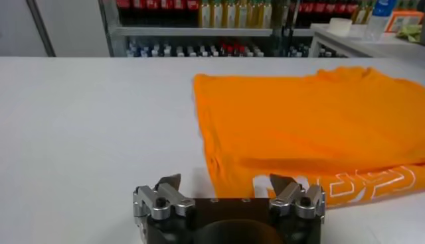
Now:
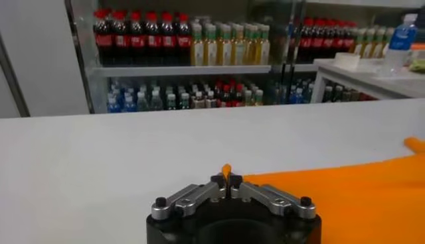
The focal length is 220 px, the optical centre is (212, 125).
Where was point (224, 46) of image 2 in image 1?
[228, 9]
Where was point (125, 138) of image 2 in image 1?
[141, 71]
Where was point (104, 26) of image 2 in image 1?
out of view
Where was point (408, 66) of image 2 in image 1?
[395, 32]
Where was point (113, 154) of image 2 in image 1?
[133, 78]
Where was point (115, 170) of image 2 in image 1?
[135, 86]
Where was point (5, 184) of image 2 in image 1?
[77, 88]
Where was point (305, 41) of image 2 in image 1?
[306, 6]
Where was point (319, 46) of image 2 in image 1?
[320, 11]
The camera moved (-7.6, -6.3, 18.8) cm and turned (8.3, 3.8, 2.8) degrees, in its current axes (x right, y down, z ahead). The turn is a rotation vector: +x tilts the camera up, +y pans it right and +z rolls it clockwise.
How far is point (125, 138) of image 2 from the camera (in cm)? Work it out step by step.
In image 1: (141, 71)
Lens distortion: small
Corrected for the turn = (141, 71) rotated by (-8.3, -3.8, -2.8) degrees = (125, 107)
Shift in y = 107 - 138 = -31 px
Pixels from centre = 107 - 125 = -18 px
Depth = (focal length · move down - pixels from centre · move ahead) / shift = (220 · (-6.3) - (-18) · 18.8) / (-31) = (-1386 - (-338.4)) / (-31) = -1047.6 / (-31) = 33.8 cm
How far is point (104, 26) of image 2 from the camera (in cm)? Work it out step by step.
In image 1: out of view, so can't triangulate
Estimated depth ≈ 94.3 cm
